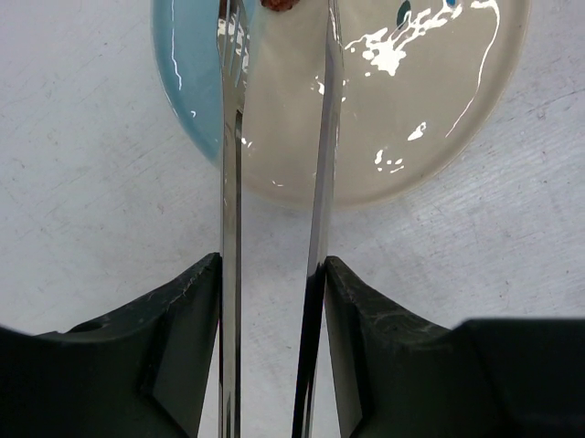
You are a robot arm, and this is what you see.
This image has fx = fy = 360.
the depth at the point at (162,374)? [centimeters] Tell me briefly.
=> Estimated at 7.9 centimetres.
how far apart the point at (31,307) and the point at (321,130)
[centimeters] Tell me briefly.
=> 33.4 centimetres
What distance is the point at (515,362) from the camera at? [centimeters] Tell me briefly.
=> I'd say 3.1 centimetres.
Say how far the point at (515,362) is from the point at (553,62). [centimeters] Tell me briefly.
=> The distance is about 22.6 centimetres.
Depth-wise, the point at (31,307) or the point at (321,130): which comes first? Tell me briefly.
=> The point at (321,130) sits closer.
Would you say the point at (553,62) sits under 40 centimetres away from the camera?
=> yes
